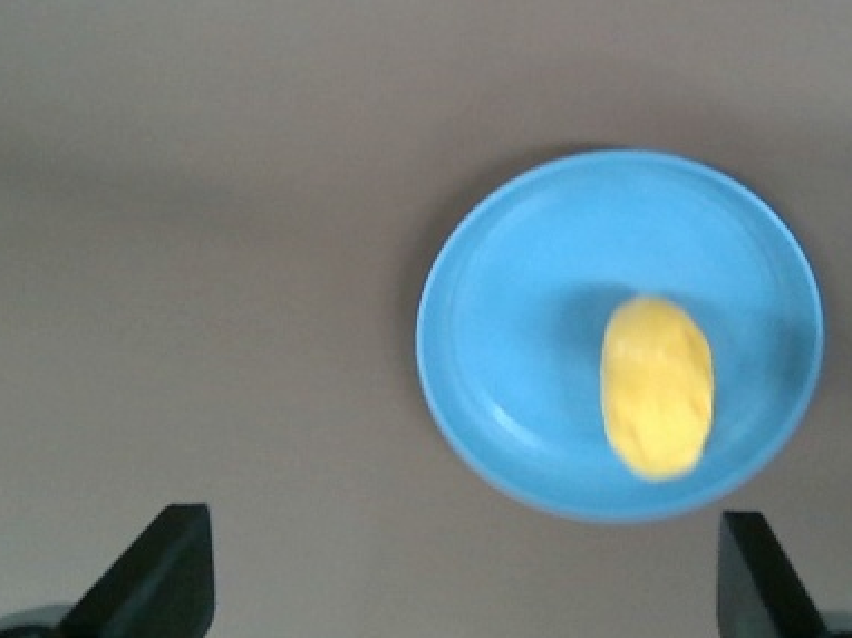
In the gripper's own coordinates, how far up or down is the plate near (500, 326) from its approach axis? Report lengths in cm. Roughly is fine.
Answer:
down 3 cm
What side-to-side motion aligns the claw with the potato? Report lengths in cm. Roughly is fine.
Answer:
right 7 cm
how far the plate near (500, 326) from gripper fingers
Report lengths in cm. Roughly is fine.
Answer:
27 cm
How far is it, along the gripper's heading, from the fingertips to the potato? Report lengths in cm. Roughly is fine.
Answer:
22 cm
